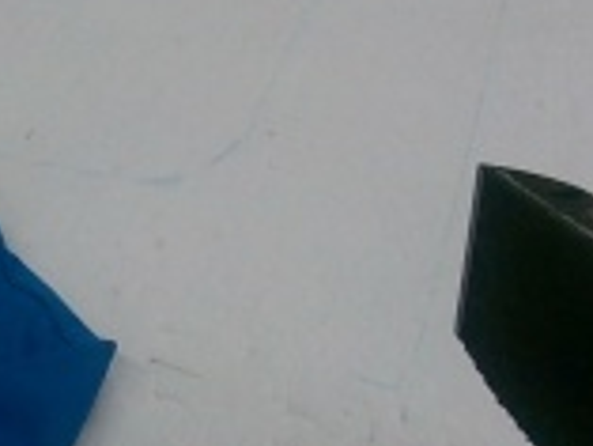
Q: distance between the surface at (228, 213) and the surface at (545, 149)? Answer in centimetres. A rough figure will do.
10
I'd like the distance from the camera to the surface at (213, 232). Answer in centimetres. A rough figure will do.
25
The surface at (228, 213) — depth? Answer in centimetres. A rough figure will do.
26
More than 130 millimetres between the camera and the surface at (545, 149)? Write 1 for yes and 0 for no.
1
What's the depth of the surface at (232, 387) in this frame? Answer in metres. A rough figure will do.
0.22
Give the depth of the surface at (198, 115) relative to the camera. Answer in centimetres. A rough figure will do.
29
